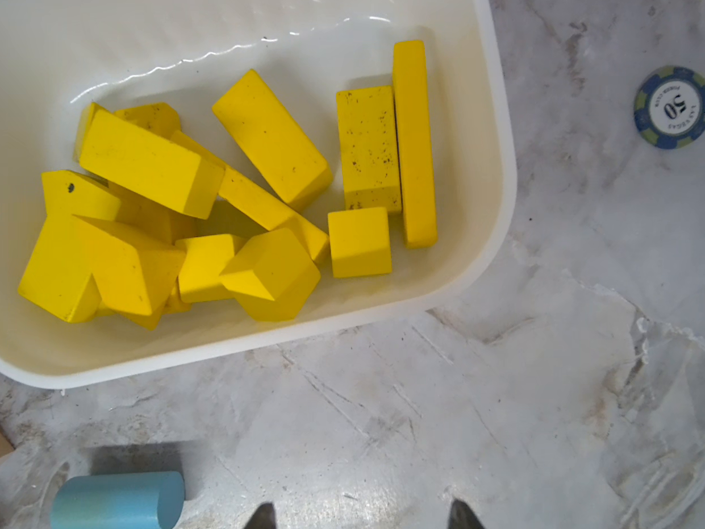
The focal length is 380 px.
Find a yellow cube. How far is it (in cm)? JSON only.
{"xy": [271, 275], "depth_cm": 17.2}
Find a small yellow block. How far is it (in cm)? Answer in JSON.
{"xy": [267, 133], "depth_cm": 18.7}
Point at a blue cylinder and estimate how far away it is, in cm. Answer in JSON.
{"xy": [116, 503], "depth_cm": 20.6}
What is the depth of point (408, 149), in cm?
18.5
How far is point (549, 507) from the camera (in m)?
0.224
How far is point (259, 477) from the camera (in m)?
0.230
